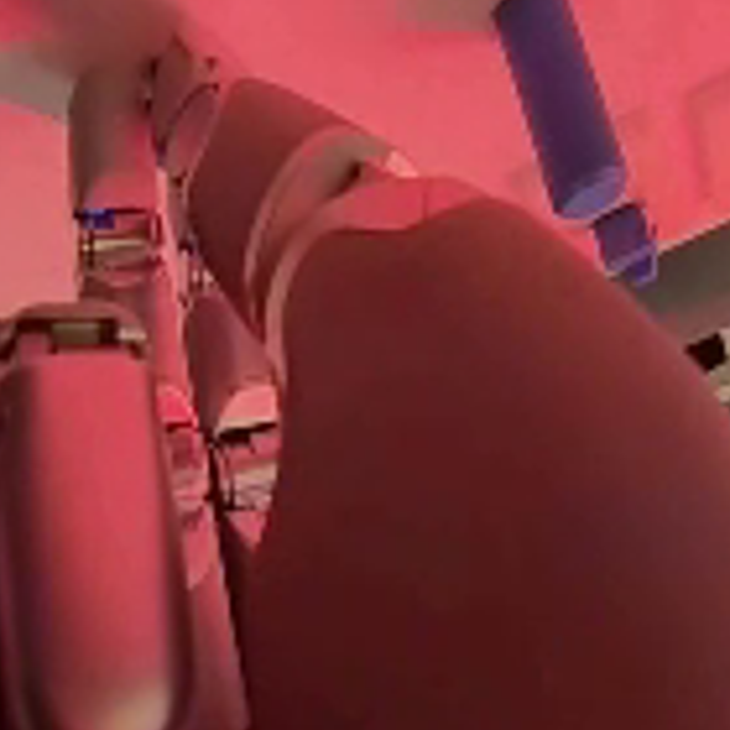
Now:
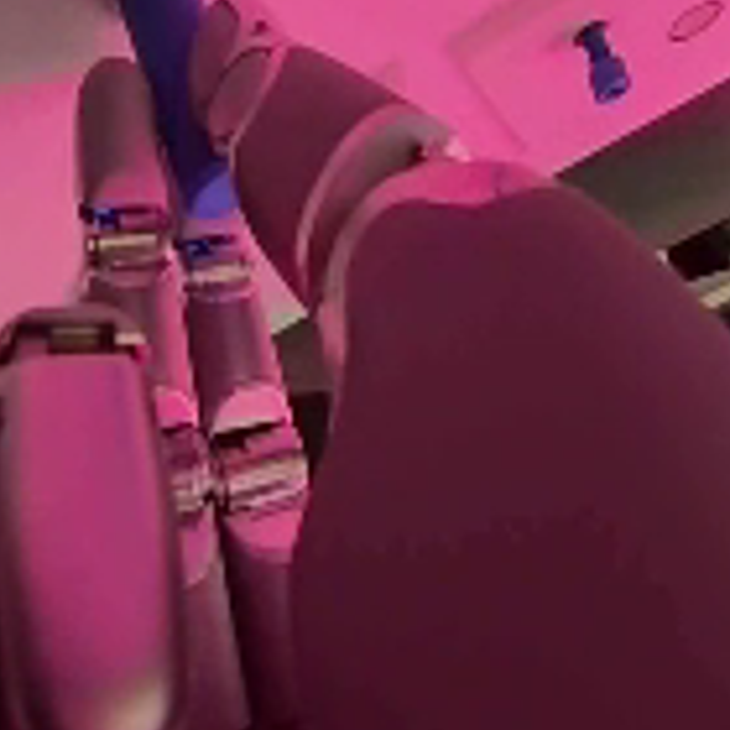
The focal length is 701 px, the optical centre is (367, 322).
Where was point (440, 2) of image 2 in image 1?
[702, 58]
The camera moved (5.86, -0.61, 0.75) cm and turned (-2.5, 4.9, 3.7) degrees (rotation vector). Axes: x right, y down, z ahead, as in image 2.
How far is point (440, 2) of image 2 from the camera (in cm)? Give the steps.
In image 1: (702, 58)
Lens distortion: too large to triangulate
Depth by eye ≈ 18.6 cm
